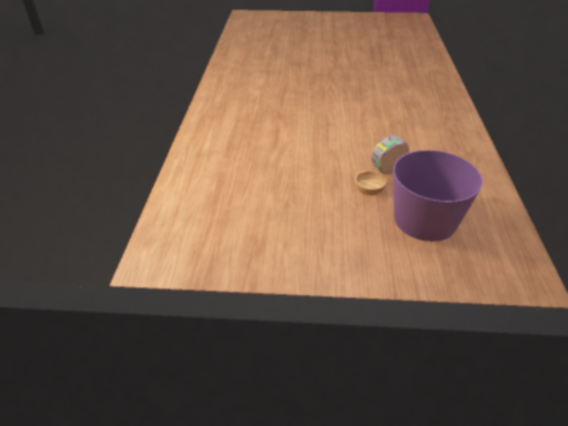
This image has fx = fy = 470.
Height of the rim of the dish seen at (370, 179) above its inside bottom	19 millimeters
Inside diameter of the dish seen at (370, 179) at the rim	63 millimeters
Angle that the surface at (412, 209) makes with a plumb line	9°
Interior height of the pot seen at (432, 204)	111 millimeters
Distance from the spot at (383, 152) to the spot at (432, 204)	230 millimeters
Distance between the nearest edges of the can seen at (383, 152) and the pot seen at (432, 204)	83 millimeters
